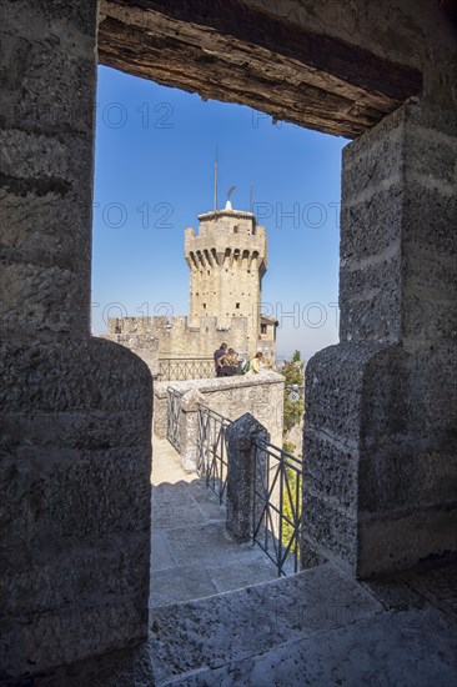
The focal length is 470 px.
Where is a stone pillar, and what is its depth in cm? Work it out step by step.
Pixel: (241, 475)
Edges: (237, 541), (246, 412)
Apparent span = sqrt((246 - 237)^2 + (541 - 412)^2) = 129 px
True span ≈ 101.2 cm
Depth = focal length * true span / apparent span = 470 * 101.2 / 129 = 368.7 cm
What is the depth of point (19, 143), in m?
1.383
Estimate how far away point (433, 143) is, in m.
1.887
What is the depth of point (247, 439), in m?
3.708
